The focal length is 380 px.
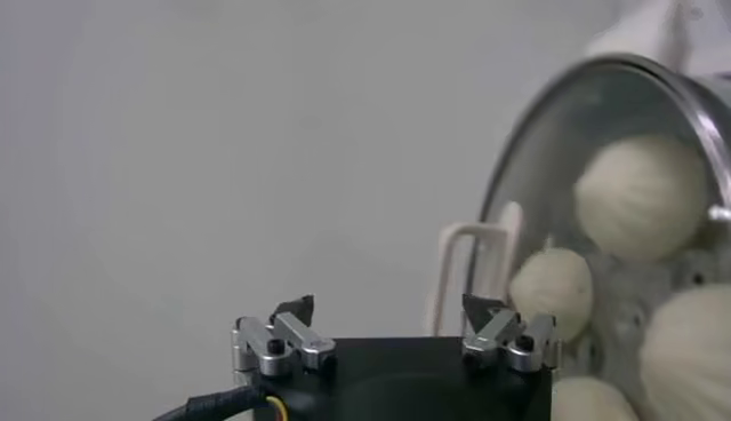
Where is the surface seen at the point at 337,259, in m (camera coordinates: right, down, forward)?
(-0.048, 0.068, 0.571)

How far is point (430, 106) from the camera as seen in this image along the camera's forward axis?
57.0 centimetres

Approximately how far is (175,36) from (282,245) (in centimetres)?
34.9

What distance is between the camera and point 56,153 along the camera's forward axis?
55.1 cm

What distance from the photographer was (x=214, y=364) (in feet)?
1.863

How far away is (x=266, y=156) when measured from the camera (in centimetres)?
56.2

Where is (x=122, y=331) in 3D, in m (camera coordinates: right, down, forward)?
(-0.372, 0.176, 0.561)

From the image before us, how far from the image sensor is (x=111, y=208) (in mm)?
556

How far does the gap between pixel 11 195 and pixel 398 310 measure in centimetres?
59.9

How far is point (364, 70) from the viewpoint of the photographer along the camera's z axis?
22.13 inches

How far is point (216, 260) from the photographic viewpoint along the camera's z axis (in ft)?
1.852

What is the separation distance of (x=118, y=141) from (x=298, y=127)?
0.270 metres

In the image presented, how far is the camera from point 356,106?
0.564 m

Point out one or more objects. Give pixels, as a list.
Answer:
- steamer (493, 236)

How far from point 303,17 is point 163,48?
212mm
